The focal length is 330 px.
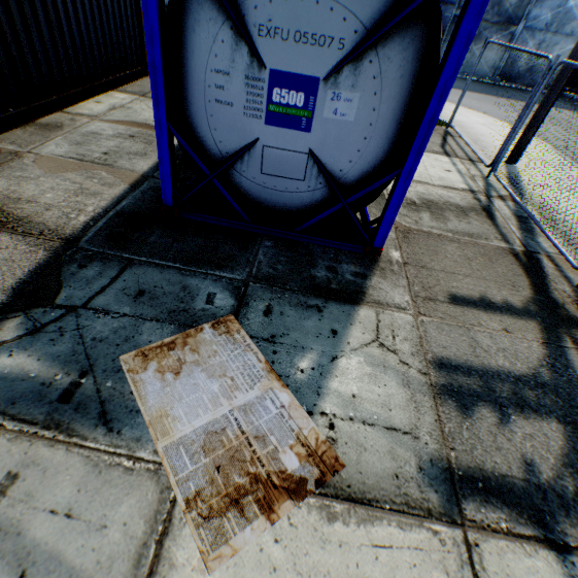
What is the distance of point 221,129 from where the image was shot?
3.66m

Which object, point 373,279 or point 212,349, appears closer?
point 212,349

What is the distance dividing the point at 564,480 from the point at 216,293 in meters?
3.28

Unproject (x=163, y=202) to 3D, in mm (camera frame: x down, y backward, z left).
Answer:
(-1132, -4273, 1656)

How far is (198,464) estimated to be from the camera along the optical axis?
7.18 ft

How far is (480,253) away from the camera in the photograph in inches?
194

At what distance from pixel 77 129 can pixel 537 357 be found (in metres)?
7.87

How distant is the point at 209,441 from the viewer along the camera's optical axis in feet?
7.58

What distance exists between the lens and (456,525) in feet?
7.20

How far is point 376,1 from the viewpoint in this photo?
9.58ft

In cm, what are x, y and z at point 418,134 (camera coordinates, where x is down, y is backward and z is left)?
(-157, -344, -132)

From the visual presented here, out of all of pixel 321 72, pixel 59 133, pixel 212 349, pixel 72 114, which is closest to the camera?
pixel 212 349

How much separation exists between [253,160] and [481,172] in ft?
20.4

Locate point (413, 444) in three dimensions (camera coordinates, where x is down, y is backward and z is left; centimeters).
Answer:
(120, -256, -95)

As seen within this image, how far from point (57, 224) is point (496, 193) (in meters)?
7.65

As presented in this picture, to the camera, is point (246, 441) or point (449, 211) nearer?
point (246, 441)

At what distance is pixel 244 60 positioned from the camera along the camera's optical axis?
126 inches

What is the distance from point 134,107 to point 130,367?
23.2 feet

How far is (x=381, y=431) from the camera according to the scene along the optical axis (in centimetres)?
260

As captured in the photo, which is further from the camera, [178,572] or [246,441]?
[246,441]

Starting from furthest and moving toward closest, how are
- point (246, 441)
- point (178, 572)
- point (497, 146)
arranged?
point (497, 146) > point (246, 441) > point (178, 572)

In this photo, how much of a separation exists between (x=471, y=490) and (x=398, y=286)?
2190 millimetres

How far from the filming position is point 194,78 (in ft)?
11.3
